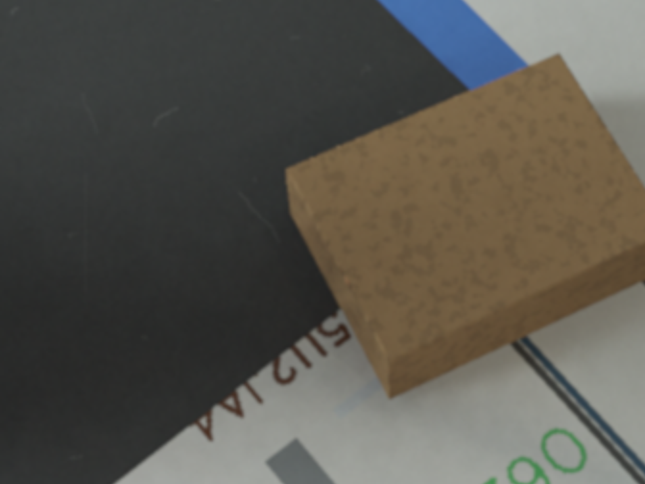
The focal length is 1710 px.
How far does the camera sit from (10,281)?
59.4 centimetres

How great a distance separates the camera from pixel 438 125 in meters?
0.577

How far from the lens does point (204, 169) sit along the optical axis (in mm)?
611

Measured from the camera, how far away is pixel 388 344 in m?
0.542

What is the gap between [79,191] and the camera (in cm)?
60.9

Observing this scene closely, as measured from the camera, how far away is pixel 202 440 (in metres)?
0.566
